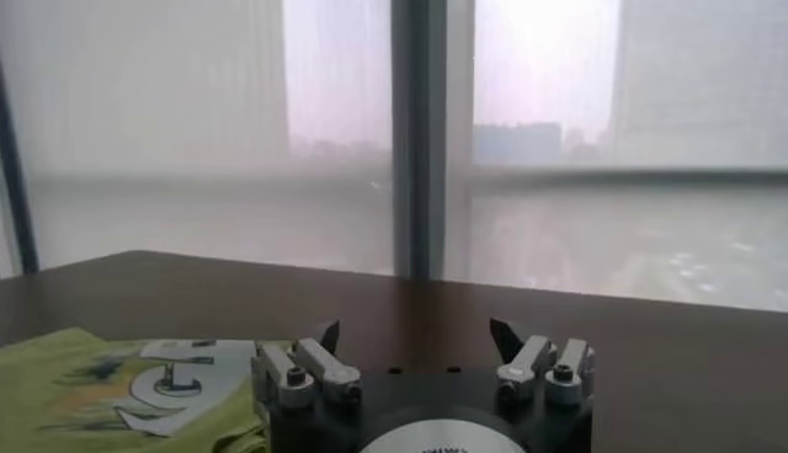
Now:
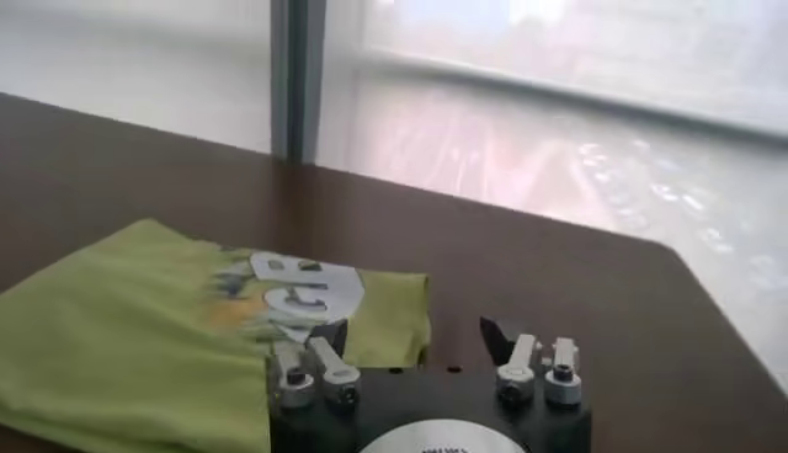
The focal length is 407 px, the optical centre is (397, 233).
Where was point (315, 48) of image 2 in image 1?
[438, 160]
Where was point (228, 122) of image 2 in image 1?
[354, 244]
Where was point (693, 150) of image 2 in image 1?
out of view
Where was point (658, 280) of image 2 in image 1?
out of view
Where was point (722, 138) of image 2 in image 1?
out of view
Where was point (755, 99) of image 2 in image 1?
out of view
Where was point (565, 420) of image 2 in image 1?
on the gripper
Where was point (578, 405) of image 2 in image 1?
on the gripper
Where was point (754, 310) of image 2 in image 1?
out of view
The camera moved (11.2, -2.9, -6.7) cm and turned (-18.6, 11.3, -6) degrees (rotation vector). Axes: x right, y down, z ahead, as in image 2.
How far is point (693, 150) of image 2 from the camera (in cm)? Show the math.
Match in image 1: out of view, so can't triangulate
Depth by eye: about 67.6 cm
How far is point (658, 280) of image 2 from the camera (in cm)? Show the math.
Match in image 1: out of view, so can't triangulate
Depth by eye: about 53.9 cm
